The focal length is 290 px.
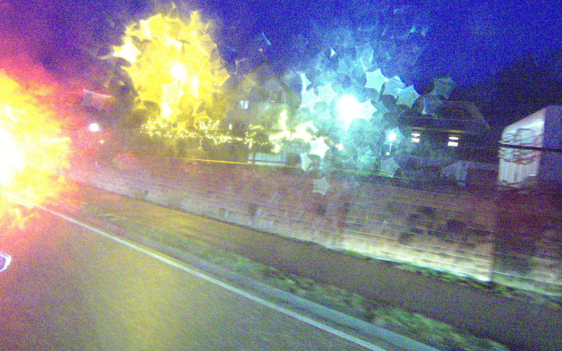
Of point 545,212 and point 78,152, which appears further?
point 78,152

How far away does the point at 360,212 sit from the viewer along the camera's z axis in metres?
6.63

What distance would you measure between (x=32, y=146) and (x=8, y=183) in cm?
1368

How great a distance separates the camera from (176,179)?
32.9ft

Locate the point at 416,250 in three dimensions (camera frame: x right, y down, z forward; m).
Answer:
(2.96, 1.42, 6.36)

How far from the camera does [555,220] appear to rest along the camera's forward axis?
5879mm

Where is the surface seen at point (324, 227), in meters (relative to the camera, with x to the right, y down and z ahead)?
(1.02, 1.03, 6.94)

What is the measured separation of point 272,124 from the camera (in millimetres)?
27366

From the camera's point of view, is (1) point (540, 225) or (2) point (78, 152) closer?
(1) point (540, 225)

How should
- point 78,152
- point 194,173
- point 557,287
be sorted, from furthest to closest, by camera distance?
point 78,152 → point 194,173 → point 557,287

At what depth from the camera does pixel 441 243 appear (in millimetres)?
6260

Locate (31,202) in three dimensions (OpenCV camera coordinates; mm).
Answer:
(-6908, 518, 7947)

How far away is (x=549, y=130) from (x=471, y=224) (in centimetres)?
438

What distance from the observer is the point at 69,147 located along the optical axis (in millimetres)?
16219

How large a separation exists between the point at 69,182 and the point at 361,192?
14.3 m

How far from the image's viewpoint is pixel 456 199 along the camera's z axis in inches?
247

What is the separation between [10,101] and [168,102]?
16.9 meters

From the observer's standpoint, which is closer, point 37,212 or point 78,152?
point 37,212

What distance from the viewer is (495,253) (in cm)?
604

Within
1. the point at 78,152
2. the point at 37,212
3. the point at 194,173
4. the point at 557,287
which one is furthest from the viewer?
the point at 78,152

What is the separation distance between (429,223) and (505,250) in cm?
151

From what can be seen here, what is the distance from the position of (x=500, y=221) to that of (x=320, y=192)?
3843 mm

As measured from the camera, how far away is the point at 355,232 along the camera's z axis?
660cm
